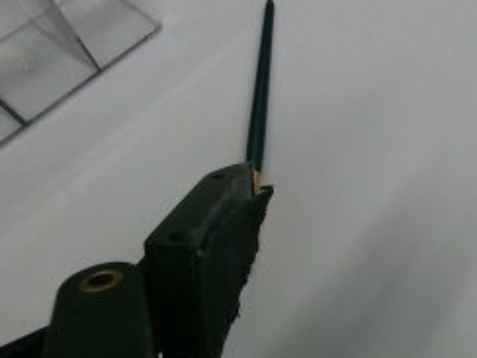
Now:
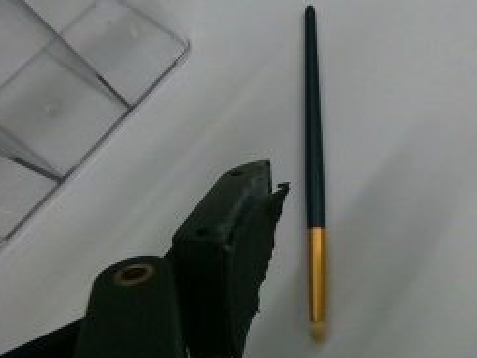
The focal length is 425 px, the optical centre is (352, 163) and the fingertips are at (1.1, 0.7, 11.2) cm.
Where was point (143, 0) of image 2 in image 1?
out of view
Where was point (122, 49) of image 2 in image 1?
[101, 25]
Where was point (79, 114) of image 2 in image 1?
[52, 73]
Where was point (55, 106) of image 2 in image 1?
[32, 66]
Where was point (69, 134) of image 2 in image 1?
[40, 88]
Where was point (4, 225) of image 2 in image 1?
out of view
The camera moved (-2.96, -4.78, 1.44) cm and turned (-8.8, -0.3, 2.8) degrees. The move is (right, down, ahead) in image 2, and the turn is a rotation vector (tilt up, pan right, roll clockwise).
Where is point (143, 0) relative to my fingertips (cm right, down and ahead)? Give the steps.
Match in image 1: out of view, so can't triangulate
Depth by eye ~ 16.5 cm
Right of the camera = (x - centre x) * depth / focal length = (143 - 352) * 16.5 / 425 = -8.1 cm
Down from the camera = (y - centre y) * depth / focal length = (0 - 163) * 16.5 / 425 = -6.3 cm
Offset = (right, down, depth) - fingertips = (-8.1, -6.3, 16.5) - (1.1, 0.7, 11.2) = (-9.2, -7.0, 5.3) cm
Would the fingertips close on that exact spot? no
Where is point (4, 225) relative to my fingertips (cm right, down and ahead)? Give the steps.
Match in image 1: out of view, so can't triangulate
Depth by eye ~ 17.2 cm
Right of the camera = (x - centre x) * depth / focal length = (4 - 352) * 17.2 / 425 = -14.1 cm
Down from the camera = (y - centre y) * depth / focal length = (225 - 163) * 17.2 / 425 = 2.5 cm
Offset = (right, down, depth) - fingertips = (-14.1, 2.5, 17.2) - (1.1, 0.7, 11.2) = (-15.2, 1.8, 6.0) cm
Would the fingertips close on that exact spot? no
